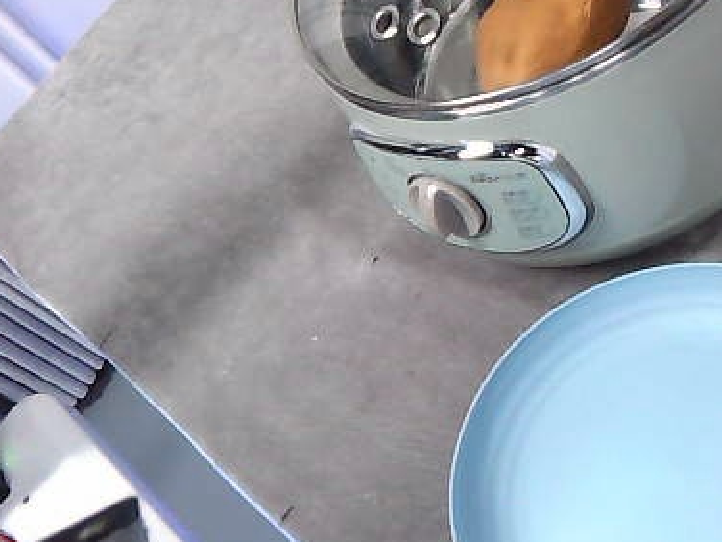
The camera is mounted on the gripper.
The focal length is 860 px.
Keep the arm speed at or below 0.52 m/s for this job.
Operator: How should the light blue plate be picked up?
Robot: Grip it by the rim
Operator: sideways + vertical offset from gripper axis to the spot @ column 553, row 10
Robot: 5 centimetres right; 7 centimetres up.
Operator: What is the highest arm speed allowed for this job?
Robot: The highest arm speed allowed is 0.52 m/s.
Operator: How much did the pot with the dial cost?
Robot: I can't tell the pot's price from a photo.
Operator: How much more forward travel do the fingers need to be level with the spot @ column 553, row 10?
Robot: Approximately 32 centimetres.
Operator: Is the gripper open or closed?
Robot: Can't tell from this view
